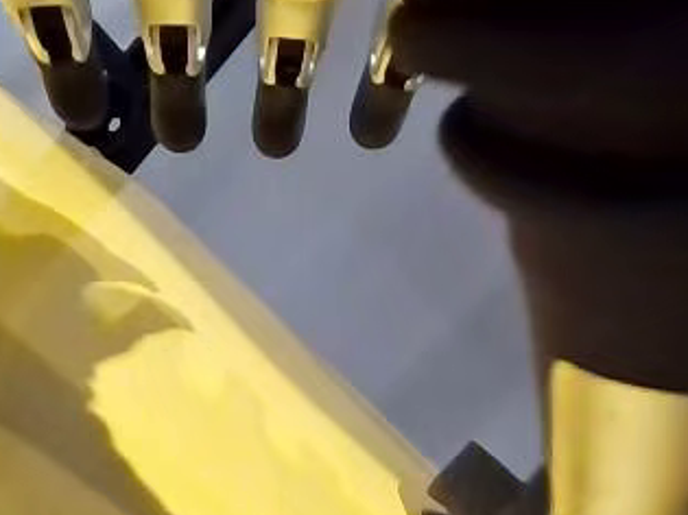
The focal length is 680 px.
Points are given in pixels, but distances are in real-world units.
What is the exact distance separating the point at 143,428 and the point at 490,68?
55mm

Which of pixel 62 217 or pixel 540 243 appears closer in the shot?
pixel 540 243

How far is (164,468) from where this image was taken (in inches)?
3.01

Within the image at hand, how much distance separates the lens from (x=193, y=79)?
0.206m

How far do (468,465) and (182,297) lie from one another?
0.073m

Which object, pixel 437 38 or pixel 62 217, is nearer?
pixel 437 38

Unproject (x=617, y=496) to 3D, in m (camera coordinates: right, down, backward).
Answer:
(0.027, 0.024, -0.071)

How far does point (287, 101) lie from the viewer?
0.674 ft

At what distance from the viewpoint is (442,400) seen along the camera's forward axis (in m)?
0.713

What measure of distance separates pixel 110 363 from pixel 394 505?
0.077 meters

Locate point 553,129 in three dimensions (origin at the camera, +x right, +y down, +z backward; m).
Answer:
(0.015, -0.009, -0.056)

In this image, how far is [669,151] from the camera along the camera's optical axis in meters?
0.054

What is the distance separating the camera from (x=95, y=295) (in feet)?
0.350

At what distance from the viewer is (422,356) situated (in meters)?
0.720

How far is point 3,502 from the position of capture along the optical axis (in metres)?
0.070

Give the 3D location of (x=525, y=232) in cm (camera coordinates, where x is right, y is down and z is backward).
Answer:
(1.5, -0.2, -6.1)

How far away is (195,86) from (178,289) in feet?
0.273

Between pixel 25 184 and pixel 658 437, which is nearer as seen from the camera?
pixel 658 437

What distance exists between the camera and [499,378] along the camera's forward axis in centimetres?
70.8

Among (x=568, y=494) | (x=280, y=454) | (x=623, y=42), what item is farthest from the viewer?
(x=280, y=454)

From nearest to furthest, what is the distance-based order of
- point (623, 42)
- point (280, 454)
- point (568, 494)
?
point (623, 42), point (568, 494), point (280, 454)

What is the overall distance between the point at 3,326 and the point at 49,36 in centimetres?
11.4

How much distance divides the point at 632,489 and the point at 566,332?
0.058 ft
